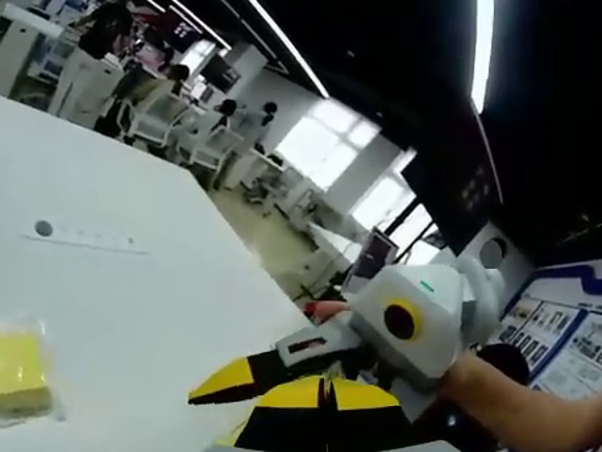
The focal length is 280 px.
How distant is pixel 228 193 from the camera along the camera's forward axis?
433.6 cm

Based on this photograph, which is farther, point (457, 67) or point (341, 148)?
point (341, 148)

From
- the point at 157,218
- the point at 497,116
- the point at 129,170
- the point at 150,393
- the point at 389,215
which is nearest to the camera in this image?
the point at 150,393

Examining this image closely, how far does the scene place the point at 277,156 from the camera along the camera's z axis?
5270 mm

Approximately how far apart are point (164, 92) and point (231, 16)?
13.751ft

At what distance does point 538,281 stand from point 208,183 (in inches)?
195.72

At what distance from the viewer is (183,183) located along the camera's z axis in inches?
41.11

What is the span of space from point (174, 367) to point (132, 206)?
0.458m

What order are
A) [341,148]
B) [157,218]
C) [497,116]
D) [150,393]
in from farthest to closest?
1. [341,148]
2. [497,116]
3. [157,218]
4. [150,393]

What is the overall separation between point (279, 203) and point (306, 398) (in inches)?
209.27

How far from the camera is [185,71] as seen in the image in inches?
88.18

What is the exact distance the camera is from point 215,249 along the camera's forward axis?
799 millimetres

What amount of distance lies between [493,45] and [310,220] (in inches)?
167.78

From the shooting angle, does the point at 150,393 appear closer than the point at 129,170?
Yes

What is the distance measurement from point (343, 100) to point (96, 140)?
5628mm

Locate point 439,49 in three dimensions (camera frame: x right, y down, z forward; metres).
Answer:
(1.400, -1.922, 2.263)

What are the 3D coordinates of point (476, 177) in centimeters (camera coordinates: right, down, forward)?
(62.9, -19.0, 86.0)

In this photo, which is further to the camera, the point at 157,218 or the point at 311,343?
the point at 157,218

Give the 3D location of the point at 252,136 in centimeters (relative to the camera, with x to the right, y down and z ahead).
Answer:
(-65.2, -118.1, 351.9)

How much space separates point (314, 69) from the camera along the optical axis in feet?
15.708

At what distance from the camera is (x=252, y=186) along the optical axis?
4857mm

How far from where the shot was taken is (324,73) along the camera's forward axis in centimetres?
484.9

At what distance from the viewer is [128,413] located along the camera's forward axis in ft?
0.786
